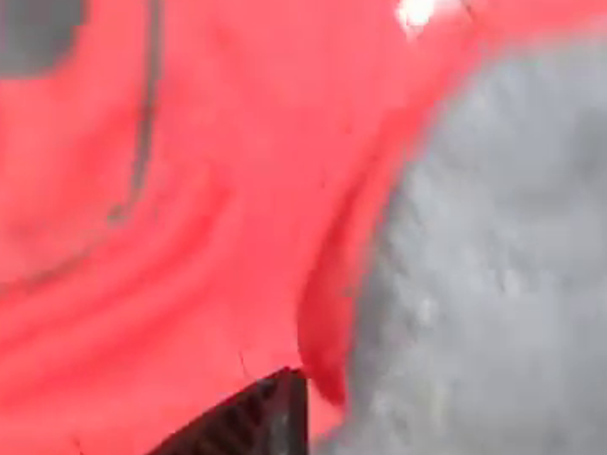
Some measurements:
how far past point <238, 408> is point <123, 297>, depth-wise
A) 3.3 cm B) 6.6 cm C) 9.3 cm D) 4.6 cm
C
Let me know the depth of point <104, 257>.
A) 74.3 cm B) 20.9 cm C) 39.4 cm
B
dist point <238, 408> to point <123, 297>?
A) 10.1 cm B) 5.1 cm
A
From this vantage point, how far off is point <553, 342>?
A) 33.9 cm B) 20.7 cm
B
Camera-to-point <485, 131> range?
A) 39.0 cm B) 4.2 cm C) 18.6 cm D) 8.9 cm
C
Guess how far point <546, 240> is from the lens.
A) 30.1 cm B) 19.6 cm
B
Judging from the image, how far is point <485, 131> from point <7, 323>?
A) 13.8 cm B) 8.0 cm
A
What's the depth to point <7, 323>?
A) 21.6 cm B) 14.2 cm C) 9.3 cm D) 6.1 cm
A
